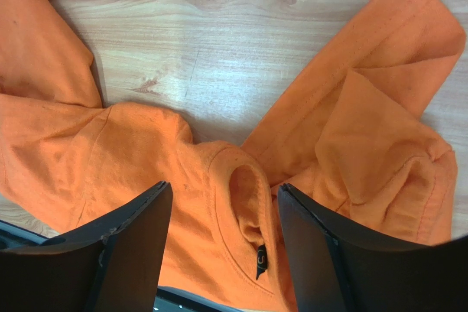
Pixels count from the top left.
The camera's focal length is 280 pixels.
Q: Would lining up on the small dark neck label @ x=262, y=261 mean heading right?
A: Yes
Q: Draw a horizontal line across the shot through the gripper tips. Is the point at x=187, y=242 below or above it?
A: Below
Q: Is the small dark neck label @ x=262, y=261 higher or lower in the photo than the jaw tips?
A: Lower
